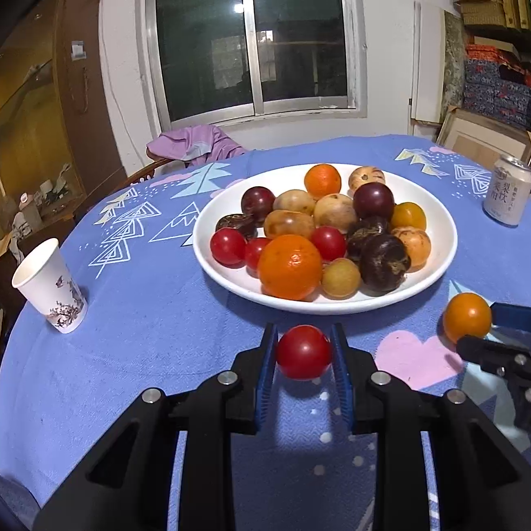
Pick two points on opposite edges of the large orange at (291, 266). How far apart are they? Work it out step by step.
Real span ≈ 4.4 cm
Edge pixels: (258, 263), (323, 270)
Span in pixels = √((323 - 258)² + (270 - 263)²) = 65 px
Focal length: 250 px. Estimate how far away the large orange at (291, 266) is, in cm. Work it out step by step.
Distance = focal length × real span / span in pixels = 250 × 4.4 / 65 = 16.9 cm
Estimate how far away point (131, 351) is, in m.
0.165
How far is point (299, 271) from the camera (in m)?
0.163
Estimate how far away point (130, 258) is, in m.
0.264
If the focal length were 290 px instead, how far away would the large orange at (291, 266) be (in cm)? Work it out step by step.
Distance = focal length × real span / span in pixels = 290 × 4.4 / 65 = 19.6 cm
